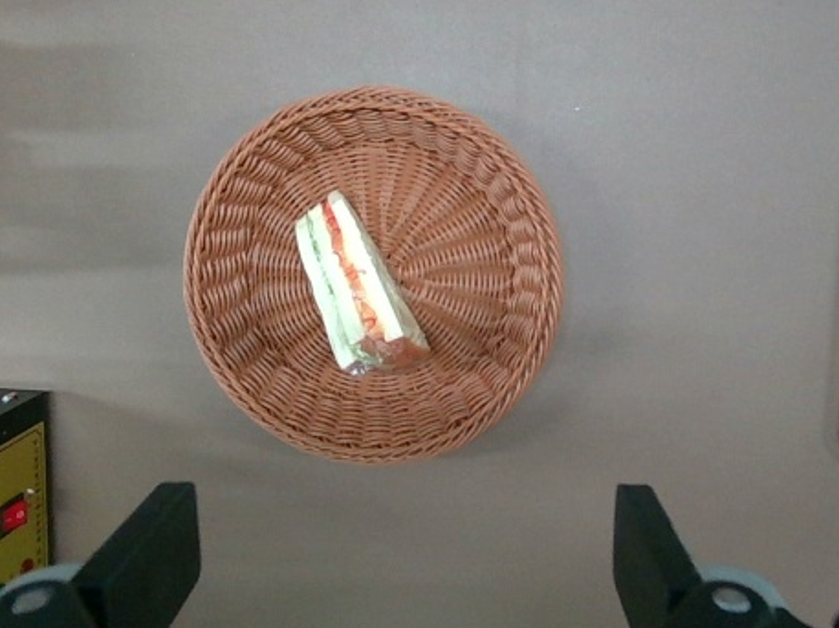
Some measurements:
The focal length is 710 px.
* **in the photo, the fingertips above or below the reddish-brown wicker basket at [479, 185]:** below
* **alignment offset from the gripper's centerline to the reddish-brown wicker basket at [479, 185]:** right 2.6 cm, up 4.9 cm
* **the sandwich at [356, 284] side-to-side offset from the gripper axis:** left 6.3 cm
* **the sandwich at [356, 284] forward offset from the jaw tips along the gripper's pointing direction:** 34.6 cm
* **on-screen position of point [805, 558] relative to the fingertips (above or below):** below
